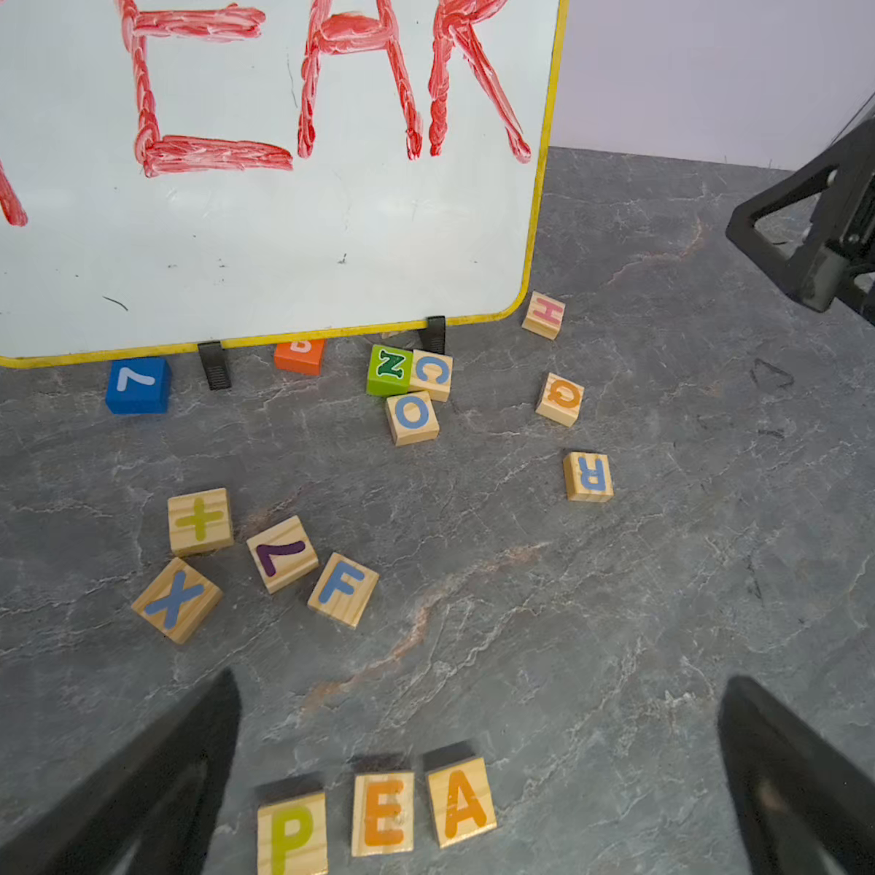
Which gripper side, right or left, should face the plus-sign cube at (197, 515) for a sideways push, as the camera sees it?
left
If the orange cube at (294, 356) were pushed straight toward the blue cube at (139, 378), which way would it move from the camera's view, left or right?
left
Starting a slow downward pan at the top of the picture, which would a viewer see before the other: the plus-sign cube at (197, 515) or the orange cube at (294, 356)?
the orange cube
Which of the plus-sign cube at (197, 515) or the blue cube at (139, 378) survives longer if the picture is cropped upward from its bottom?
the blue cube
